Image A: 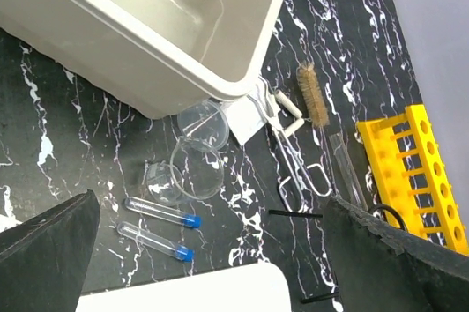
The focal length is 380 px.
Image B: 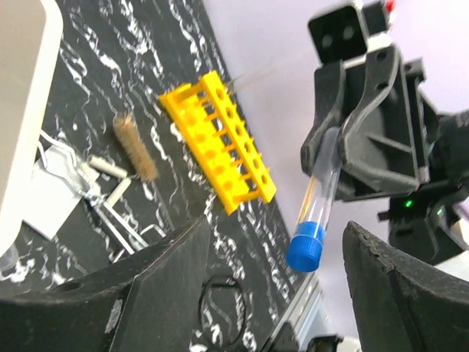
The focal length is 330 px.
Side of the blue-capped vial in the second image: right.
